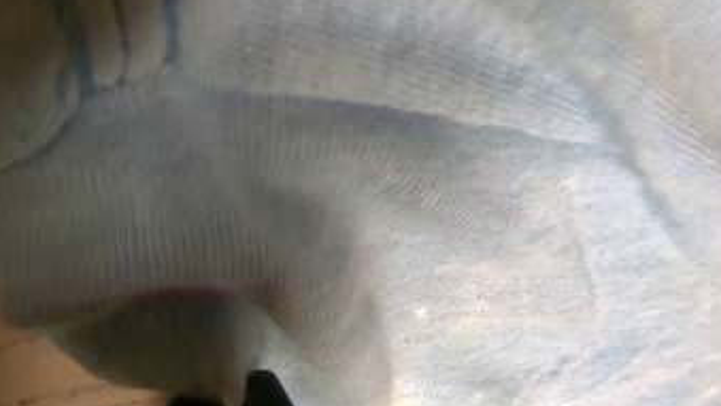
> From this vantage point, how far off is the spot at pixel (626, 37)?
That's 0.081 m.
> From this vantage point, how far off is the spot at pixel (24, 398)?
That's 0.090 m.
> From this vantage point, how far off is the spot at pixel (86, 228)?
That's 0.071 m.
> From this vantage point, how far off is the spot at pixel (496, 241)?
That's 0.099 m.
> From this vantage point, how far off is the spot at pixel (20, 171)?
That's 0.064 m.
> From this vantage point, how far off is the spot at pixel (381, 56)?
That's 0.071 m.
> Check whether the distance from the camera to the spot at pixel (130, 309) is below 0.2 m. Write 1 for yes and 0 for no.
1
